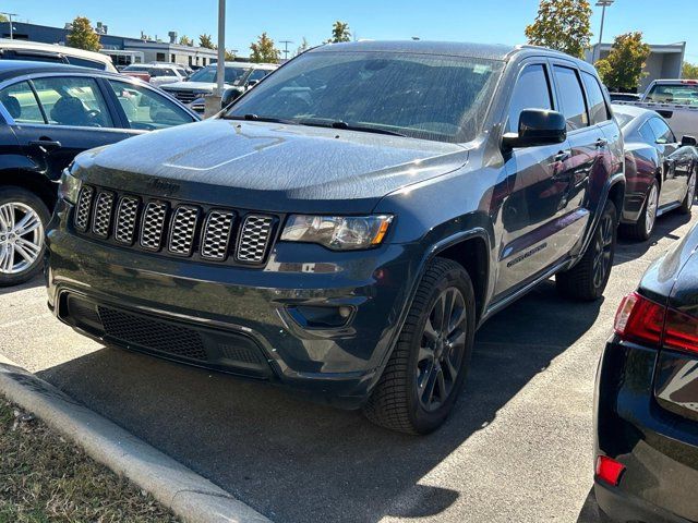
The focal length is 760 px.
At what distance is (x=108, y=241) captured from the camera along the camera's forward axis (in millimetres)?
3375

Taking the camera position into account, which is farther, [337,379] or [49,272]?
[49,272]

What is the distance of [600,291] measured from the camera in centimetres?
614

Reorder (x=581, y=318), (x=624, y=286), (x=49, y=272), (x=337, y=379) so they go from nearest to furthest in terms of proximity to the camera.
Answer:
(x=337, y=379), (x=49, y=272), (x=581, y=318), (x=624, y=286)

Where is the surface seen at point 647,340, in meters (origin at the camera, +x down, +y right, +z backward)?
(0.26, 0.96, -2.46)

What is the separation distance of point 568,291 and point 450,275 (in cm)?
287

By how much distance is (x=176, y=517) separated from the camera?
2.72 meters

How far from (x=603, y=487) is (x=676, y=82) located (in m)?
17.0

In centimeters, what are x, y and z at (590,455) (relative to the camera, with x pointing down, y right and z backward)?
(91, 112, -354)

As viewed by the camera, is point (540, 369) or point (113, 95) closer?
point (540, 369)

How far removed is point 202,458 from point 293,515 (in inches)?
23.7

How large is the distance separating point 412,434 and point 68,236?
72.7 inches

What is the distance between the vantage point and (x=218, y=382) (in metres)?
4.12

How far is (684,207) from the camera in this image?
1113cm

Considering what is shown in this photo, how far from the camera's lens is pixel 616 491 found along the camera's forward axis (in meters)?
2.41

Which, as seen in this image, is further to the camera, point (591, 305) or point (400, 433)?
point (591, 305)

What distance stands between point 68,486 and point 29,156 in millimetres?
3473

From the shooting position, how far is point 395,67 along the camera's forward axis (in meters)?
4.49

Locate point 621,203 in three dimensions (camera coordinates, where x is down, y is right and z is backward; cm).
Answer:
(-48, 224, -625)

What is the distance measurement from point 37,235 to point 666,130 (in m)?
7.99

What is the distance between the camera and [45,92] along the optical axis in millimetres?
5891

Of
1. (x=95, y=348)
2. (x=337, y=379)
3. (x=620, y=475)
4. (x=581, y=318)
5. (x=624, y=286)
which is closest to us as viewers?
(x=620, y=475)

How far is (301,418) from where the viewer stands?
377cm
